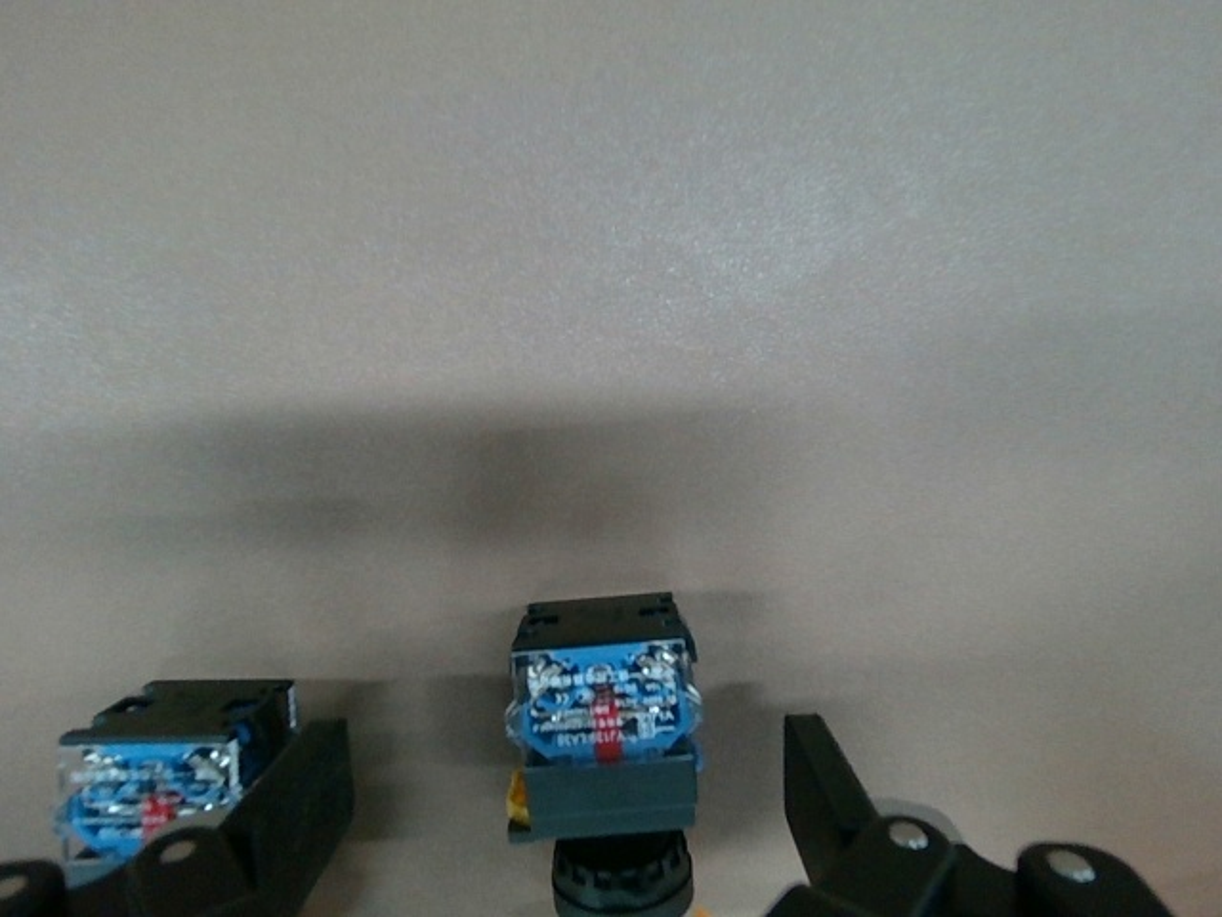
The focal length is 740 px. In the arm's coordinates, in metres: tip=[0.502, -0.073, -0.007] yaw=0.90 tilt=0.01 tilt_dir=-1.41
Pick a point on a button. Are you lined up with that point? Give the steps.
Button: pixel (600, 736)
Spot straight below the gripper: (566, 730)
Error right in the picture ~ 0.008 m
Error up in the picture ~ 0.010 m
Picture right, in the arm's axes = (cos(yaw), sin(yaw)) = (cos(0.90), sin(0.90)) = (0.622, 0.783)
Picture up, in the arm's axes = (-sin(yaw), cos(yaw)) = (-0.783, 0.622)
Move = error right * picture right + error up * picture up = 0.008 * (0.622, 0.783) + 0.010 * (-0.783, 0.622) = (-0.003, 0.012) m
Goal = tip + move = (0.502, -0.073) + (-0.003, 0.012) = (0.499, -0.061) m
Distance to move = sqrt((-0.003)**2 + 0.012**2) = 0.012 m
Lined up (within 0.02 m)? 0.012 < 0.02, so yes
